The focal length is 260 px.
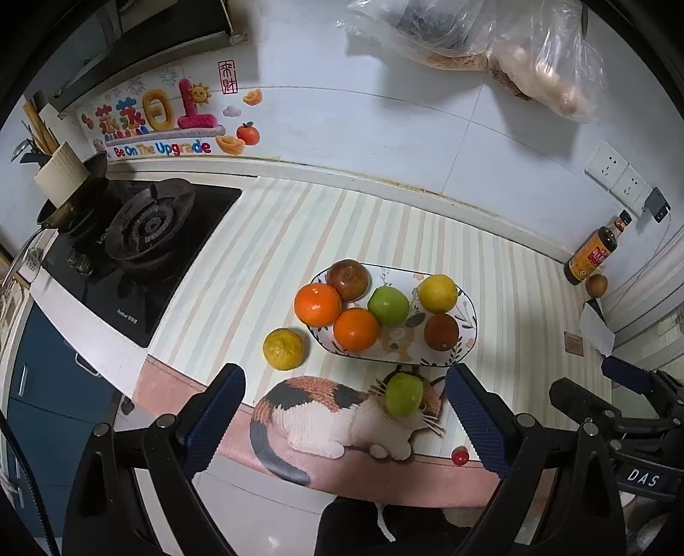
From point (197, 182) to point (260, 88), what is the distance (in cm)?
30.6

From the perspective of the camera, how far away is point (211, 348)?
14.68 inches

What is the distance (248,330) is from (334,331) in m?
0.143

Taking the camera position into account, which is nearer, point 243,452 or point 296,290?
point 243,452

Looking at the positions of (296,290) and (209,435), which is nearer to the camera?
(209,435)

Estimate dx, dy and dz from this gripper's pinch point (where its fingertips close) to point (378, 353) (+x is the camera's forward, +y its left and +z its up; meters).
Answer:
(0.241, -0.050, -0.055)

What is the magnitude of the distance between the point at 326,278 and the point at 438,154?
323 millimetres

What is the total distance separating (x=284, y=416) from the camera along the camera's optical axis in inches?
13.13

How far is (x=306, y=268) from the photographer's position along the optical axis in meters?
0.456

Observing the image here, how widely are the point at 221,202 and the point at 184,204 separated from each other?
0.090m

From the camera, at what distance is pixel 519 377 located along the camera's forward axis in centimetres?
37.3

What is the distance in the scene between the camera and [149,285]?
413 mm

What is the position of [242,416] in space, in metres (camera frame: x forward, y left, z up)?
(0.328, 0.146, -0.181)

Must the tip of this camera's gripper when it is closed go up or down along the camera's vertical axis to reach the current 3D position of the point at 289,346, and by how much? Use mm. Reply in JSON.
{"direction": "down", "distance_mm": 38}

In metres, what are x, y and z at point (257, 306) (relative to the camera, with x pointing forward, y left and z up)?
(0.415, 0.141, -0.025)

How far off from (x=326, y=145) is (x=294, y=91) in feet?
0.451

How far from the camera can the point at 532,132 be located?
0.314 metres

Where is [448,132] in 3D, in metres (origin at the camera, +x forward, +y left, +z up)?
(0.388, -0.190, 0.287)

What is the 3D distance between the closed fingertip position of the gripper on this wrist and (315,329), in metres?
0.249

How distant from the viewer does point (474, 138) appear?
0.377m

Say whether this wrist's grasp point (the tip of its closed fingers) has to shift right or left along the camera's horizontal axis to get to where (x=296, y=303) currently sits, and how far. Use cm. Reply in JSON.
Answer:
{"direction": "left", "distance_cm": 6.3}

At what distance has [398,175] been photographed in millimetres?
509

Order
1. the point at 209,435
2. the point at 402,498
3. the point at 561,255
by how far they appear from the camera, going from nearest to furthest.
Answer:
the point at 209,435 < the point at 402,498 < the point at 561,255

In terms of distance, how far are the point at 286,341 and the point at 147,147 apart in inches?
29.86

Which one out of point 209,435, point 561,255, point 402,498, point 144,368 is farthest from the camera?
point 561,255

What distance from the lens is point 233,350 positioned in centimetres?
37.5
